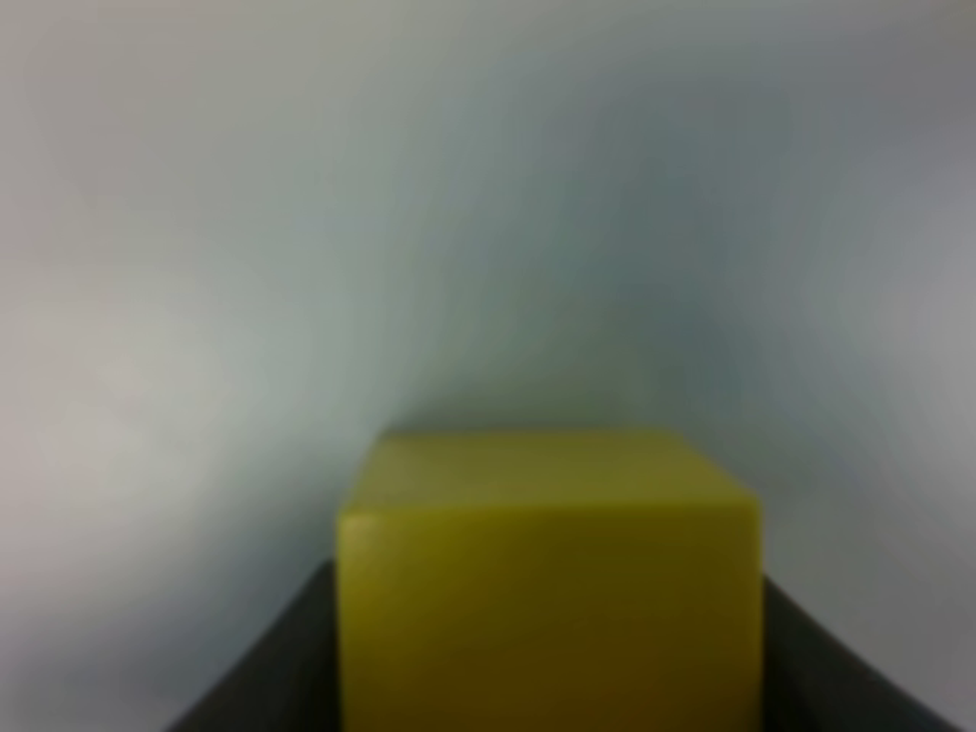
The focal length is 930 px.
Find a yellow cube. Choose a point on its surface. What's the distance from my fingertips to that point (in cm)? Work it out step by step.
Where the fingertips would meet: pixel (510, 598), depth ≈ 12.0 cm
Yellow cube: pixel (549, 580), depth ≈ 9.9 cm
Forward = object depth - fingertip depth = 9.9 - 12.0 = -2.1 cm
Right of the fingertips ≈ 0.4 cm
Down from the fingertips ≈ -0.7 cm
Straight-line distance = sqrt(forward^2 + right^2 + down^2) = sqrt((-2.1)^2 + 0.4^2 + (-0.7)^2) = 2.2 cm
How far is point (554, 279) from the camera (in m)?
0.131
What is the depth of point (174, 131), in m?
0.122
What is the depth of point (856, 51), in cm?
13.5
